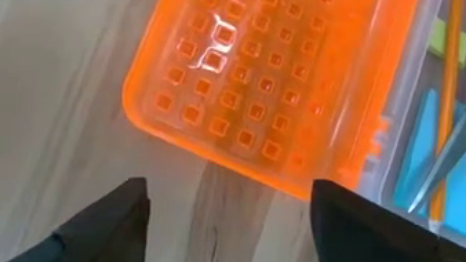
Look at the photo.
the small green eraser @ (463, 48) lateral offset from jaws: 16.2 centimeters to the right.
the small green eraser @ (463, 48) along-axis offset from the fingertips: 19.2 centimeters.
